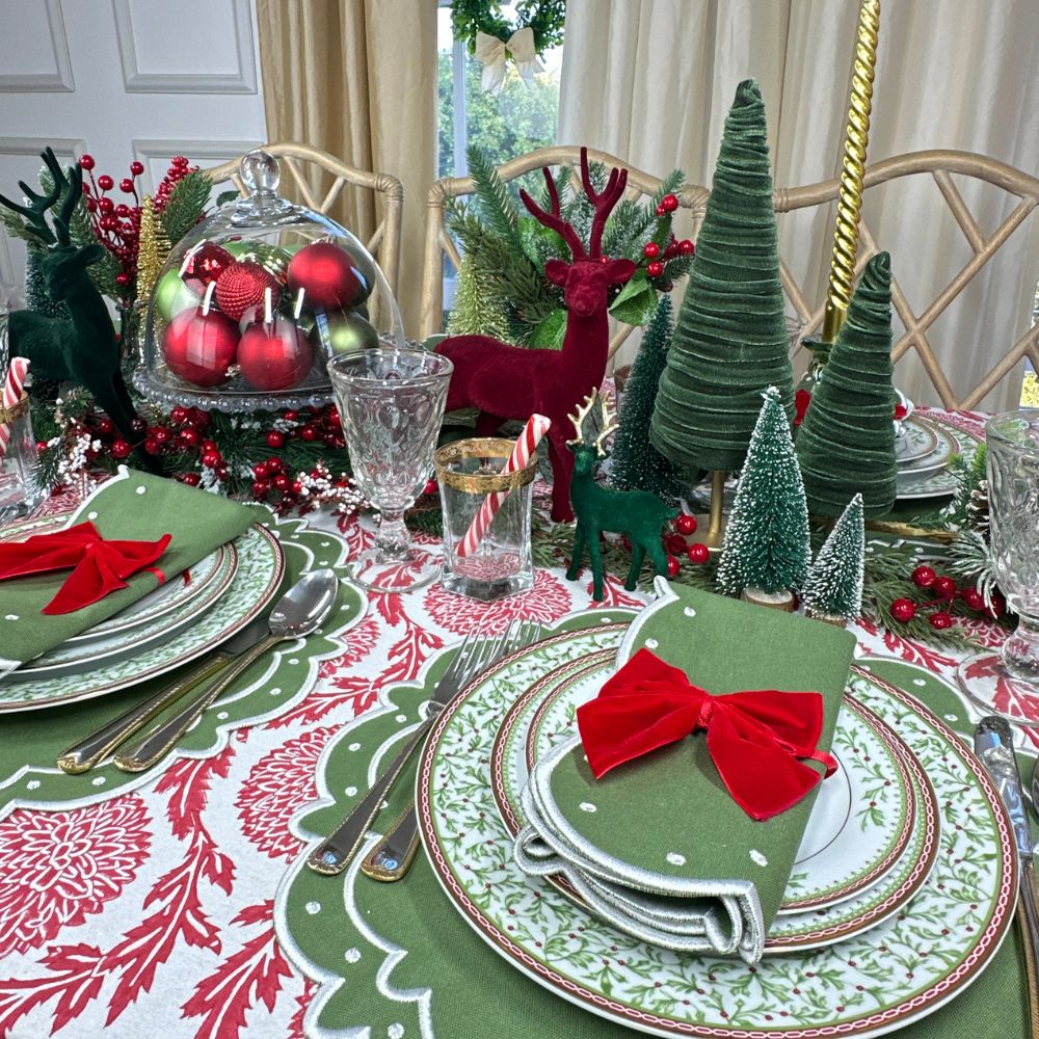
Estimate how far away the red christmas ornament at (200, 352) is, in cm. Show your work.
Opposite edges: (200, 307), (200, 387)
Actual size ≈ 8.1 cm
Apparent size = 387 − 307 = 80 px
Focal length ≈ 900 px
Distance = focal length × actual size ÷ apparent size = 900 × 8.1 ÷ 80 = 91.1 cm
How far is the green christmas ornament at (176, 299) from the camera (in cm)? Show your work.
Opposite edges: (197, 280), (160, 319)
Actual size ≈ 5.6 cm
Apparent size = √((197 − 160)² + (319 − 280)²) = 54 px
Distance = focal length × actual size ÷ apparent size = 900 × 5.6 ÷ 54 = 93.3 cm
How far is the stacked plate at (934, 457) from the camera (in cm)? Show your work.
Opposite edges: (917, 411), (917, 500)
Actual size ≈ 9.4 cm
Apparent size = 500 − 411 = 89 px
Distance = focal length × actual size ÷ apparent size = 900 × 9.4 ÷ 89 = 95.1 cm
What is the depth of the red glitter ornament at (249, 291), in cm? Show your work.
Opposite edges: (214, 291), (279, 291)
Actual size ≈ 6.5 cm
Apparent size = 279 − 214 = 65 px
Distance = focal length × actual size ÷ apparent size = 900 × 6.5 ÷ 65 = 90.0 cm
